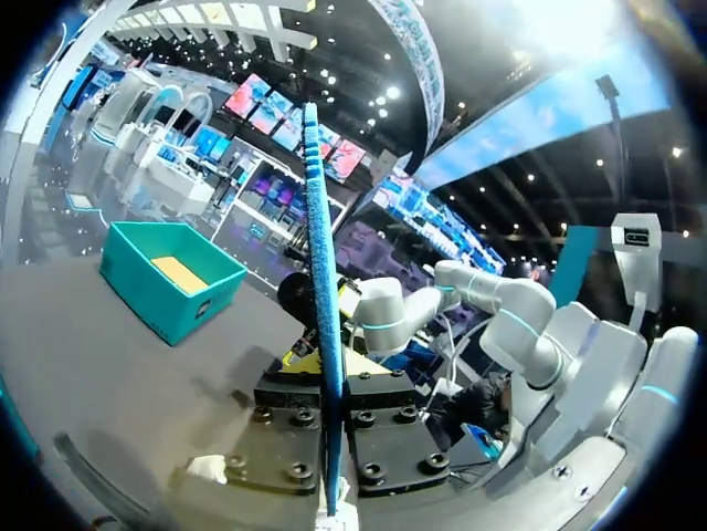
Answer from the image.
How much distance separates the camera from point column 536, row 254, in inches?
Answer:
218 inches
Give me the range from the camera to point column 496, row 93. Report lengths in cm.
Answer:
265 centimeters
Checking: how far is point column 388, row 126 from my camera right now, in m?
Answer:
5.40 meters
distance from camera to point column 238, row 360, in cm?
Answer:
51 centimeters
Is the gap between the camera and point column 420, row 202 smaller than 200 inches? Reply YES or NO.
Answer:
YES
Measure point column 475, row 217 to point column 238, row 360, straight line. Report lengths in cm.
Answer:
714 centimeters
